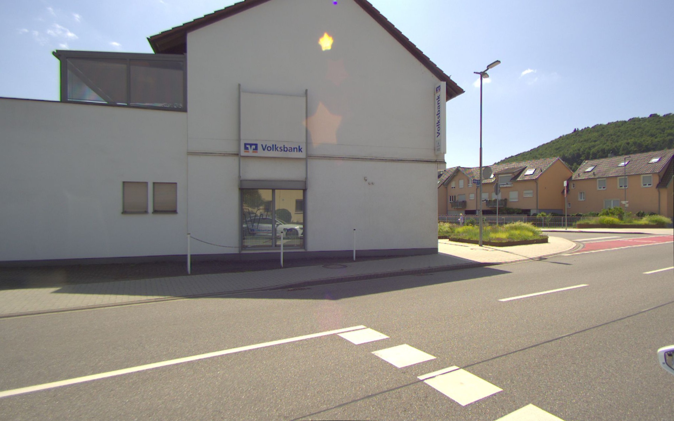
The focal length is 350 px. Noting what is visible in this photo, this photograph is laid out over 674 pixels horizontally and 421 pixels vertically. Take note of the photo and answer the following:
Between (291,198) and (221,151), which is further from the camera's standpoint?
(291,198)

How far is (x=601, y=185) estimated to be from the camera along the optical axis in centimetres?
4878

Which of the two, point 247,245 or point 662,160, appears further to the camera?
point 662,160

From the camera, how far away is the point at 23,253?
961cm

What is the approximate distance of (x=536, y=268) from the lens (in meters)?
9.72

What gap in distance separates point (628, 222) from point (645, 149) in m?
24.5

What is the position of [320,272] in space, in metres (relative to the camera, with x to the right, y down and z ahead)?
(-0.48, 1.43, 8.69)

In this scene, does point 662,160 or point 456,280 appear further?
point 662,160

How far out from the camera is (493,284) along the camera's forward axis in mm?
7642

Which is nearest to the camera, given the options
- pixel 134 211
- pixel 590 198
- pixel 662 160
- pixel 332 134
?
pixel 134 211

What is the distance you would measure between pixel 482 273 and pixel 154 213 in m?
9.58

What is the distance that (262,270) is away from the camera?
30.3 feet

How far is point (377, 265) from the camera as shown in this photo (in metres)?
9.73

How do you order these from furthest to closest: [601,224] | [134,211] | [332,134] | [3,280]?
[601,224]
[332,134]
[134,211]
[3,280]

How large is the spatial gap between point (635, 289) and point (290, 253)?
29.0 feet

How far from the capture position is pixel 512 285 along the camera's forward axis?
752cm

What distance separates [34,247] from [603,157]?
212 ft

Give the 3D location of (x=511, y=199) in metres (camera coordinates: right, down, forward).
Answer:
(27.75, -2.10, 55.59)

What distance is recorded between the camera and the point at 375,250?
483 inches

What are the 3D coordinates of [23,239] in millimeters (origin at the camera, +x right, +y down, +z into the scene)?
(-8793, 708, 9607)

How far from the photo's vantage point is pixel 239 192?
11148mm

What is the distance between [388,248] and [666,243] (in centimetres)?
1390

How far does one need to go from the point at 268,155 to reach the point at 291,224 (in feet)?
8.09
